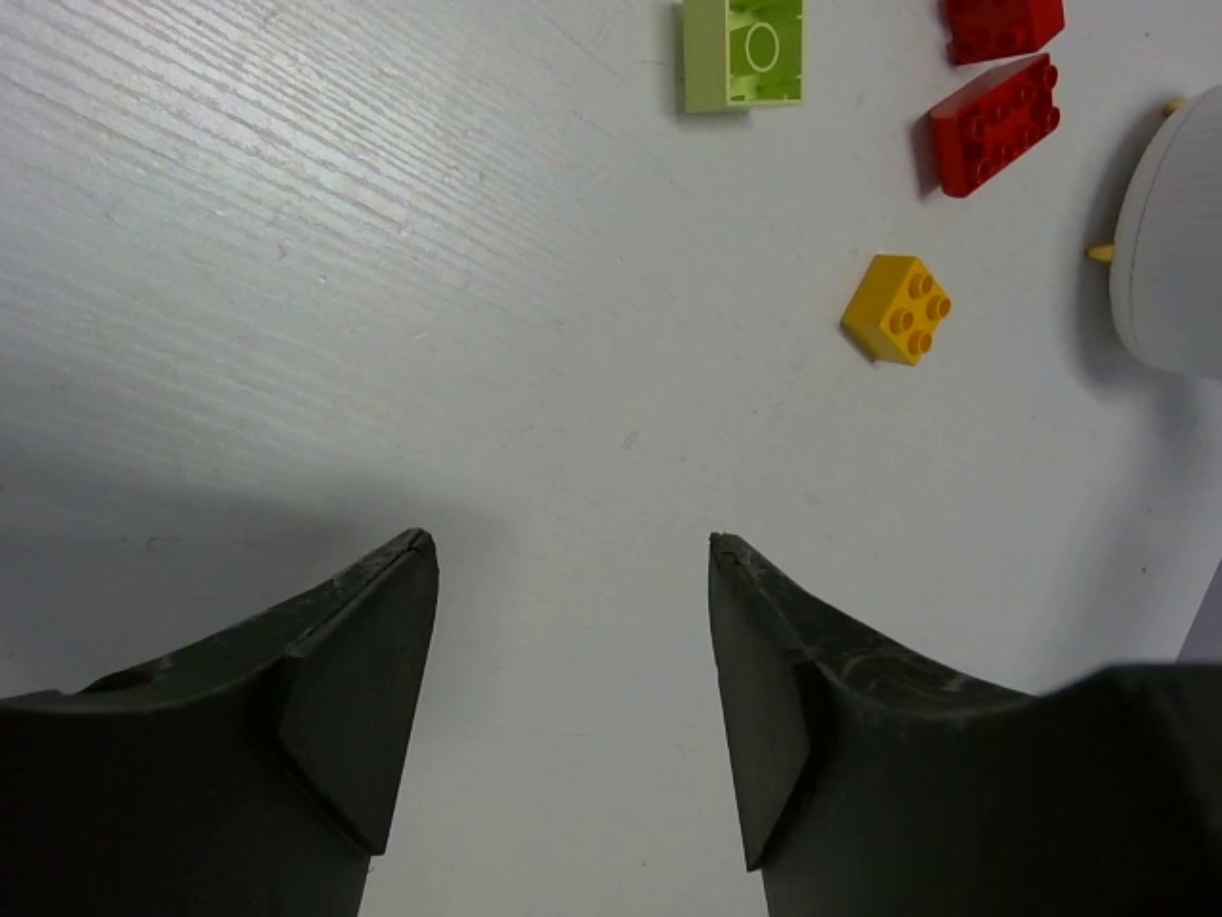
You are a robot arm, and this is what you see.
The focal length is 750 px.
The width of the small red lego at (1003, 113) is 1.4 inches.
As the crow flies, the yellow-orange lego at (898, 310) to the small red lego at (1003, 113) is 3.4 inches.
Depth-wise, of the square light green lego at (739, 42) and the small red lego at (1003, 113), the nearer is the square light green lego.
